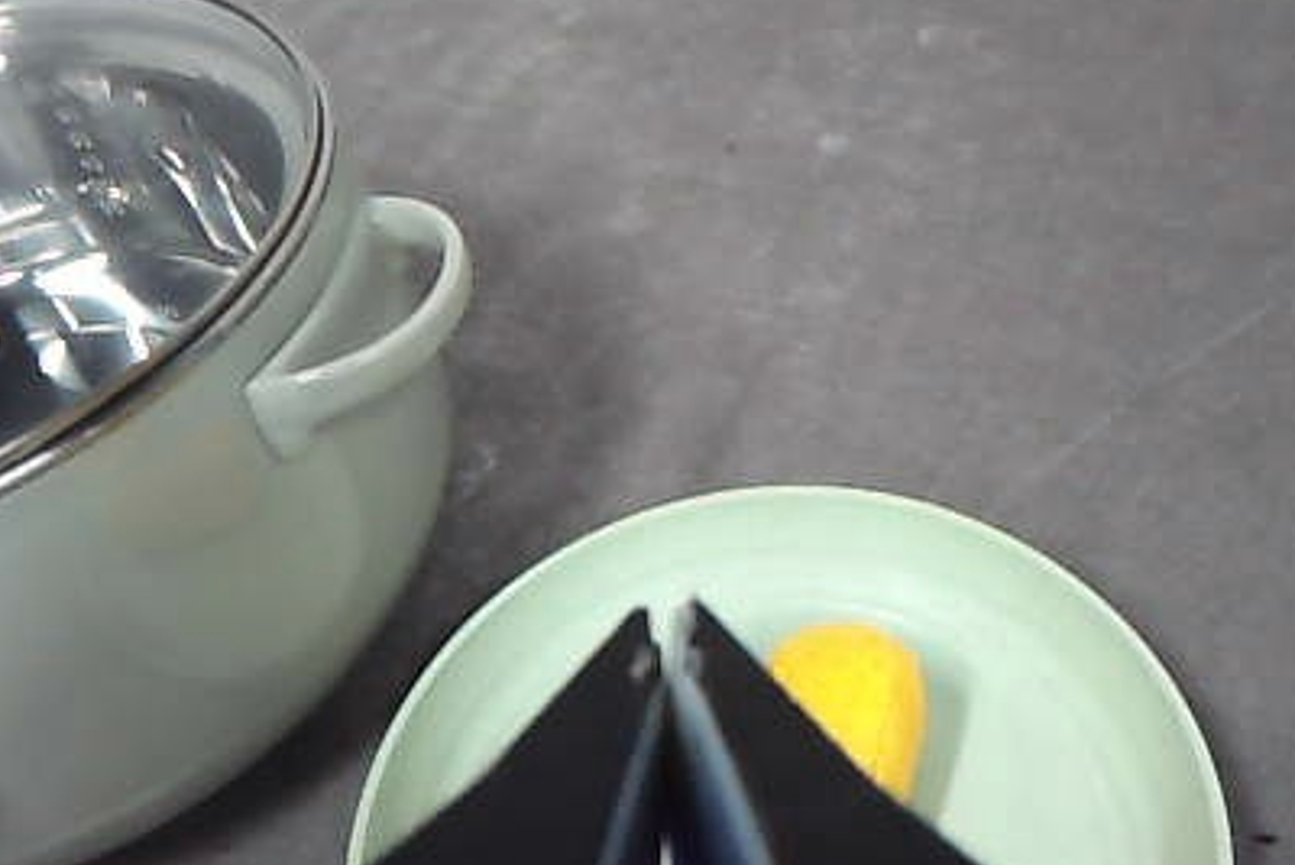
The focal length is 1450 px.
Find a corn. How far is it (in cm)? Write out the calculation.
Pixel: (849, 672)
Edge pixels: (807, 627), (921, 747)
Size in the image = √((921 - 807)² + (747 - 627)²) = 166 px
Actual size ≈ 3.9 cm
Depth = focal length · actual size / size in the image = 1450 · 3.9 / 166 = 34.1 cm
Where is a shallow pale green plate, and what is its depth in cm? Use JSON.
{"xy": [1066, 772], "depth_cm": 35.6}
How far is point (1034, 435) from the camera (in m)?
0.45
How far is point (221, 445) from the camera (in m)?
0.32
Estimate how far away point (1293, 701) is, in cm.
36.9
